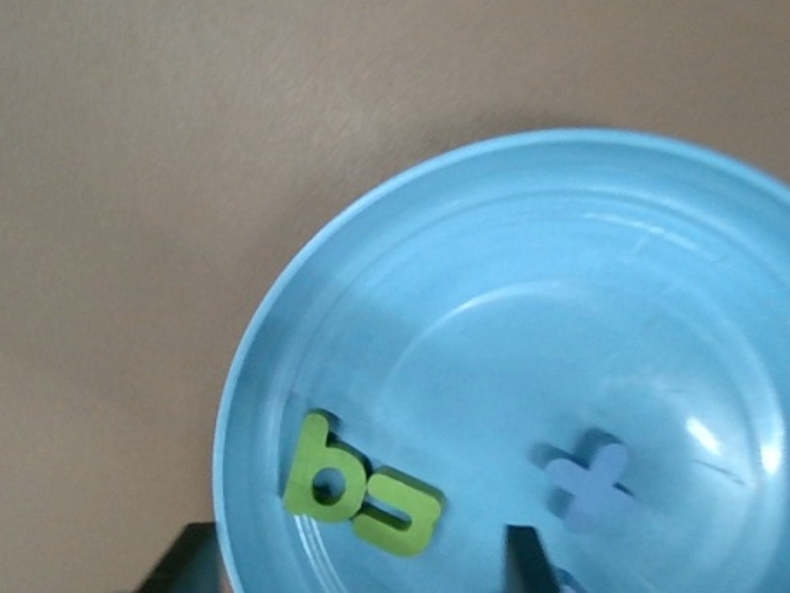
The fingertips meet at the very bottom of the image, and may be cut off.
To aim at the yellow-green letter seen at <358, 488>, where should the TCP go, across and up or down, in cm?
Answer:
About 0.3 cm left and 0.9 cm up.
Is the pale blue cross-shaped letter seen at <590, 481> less than 4 cm from where the fingers end? Write 1 for yes and 0 for no.
Answer:
0
For this image, determine the depth of the yellow-green letter seen at <358, 488>. Answer in cm.
Answer:
Looks like 20.4 cm.
